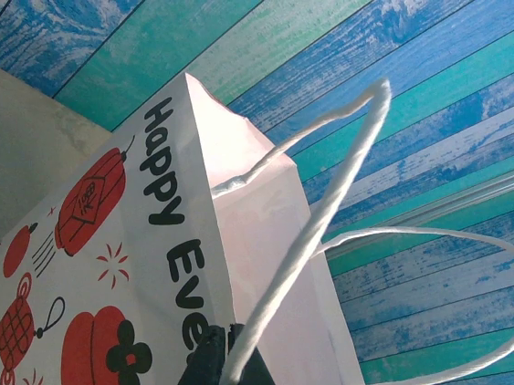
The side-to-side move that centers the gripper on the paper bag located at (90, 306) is 5.6 cm to the left.
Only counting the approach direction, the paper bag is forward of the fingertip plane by 4.6 cm.
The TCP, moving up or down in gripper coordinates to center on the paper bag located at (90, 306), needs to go 2.7 cm down.
